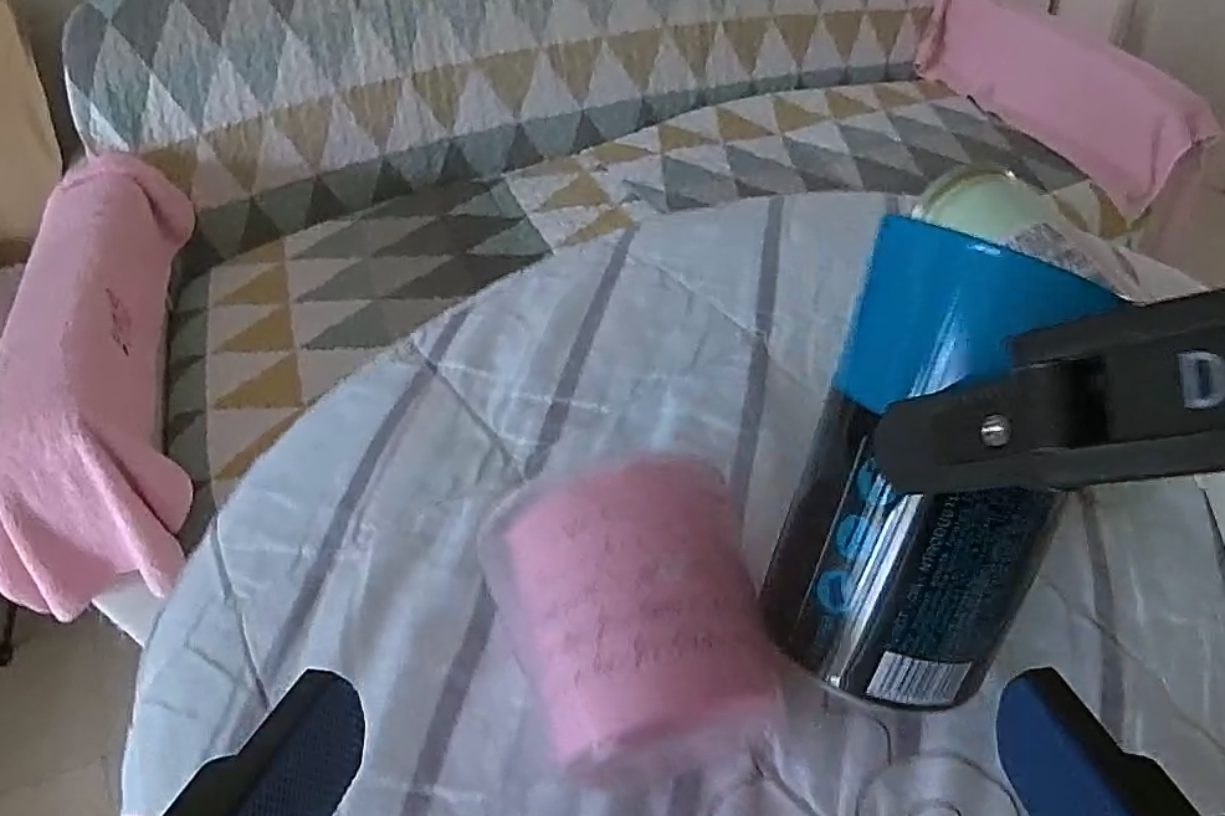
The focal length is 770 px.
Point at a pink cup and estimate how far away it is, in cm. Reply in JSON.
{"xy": [619, 576], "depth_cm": 16.8}
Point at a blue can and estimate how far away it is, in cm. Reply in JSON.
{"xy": [888, 593], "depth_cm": 16.0}
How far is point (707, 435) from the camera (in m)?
0.26
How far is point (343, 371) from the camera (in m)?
0.77
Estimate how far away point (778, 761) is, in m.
0.19
